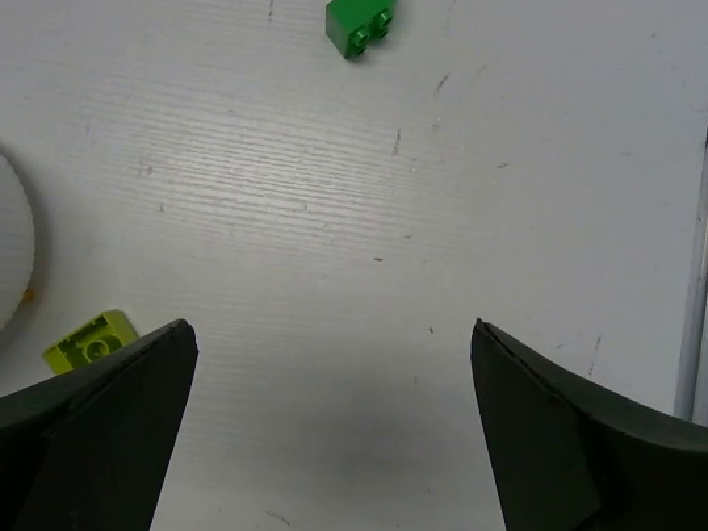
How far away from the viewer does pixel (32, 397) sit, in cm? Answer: 8.8cm
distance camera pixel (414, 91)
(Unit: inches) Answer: 11.9in
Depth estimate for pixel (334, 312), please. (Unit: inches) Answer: 11.8in
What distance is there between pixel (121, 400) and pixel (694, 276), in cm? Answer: 33.1cm
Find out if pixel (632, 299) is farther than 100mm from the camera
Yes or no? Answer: yes
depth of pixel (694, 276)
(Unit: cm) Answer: 31.3cm
